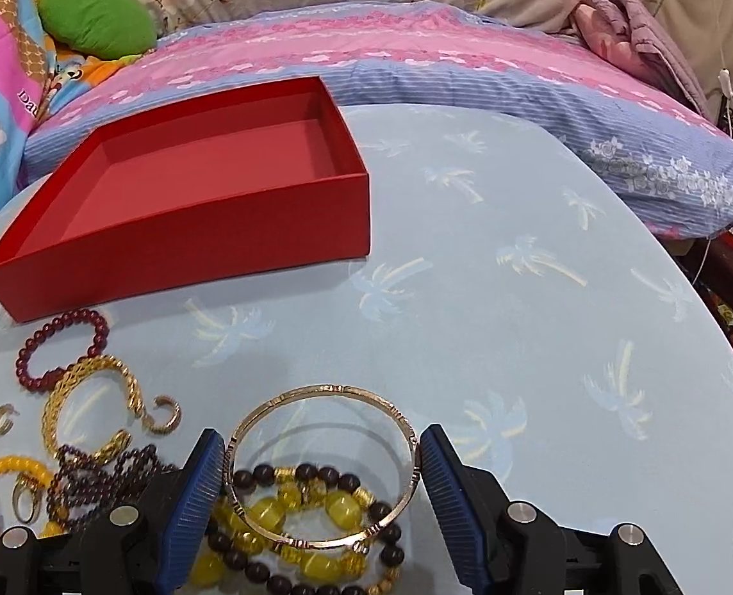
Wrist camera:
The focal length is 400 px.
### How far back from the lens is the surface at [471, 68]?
Around 18in.

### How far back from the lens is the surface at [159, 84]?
Around 18in.

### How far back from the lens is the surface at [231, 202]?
Around 7in.

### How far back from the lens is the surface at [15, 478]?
Around 5in.

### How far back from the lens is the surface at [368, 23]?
Around 31in.

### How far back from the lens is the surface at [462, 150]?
Around 13in.

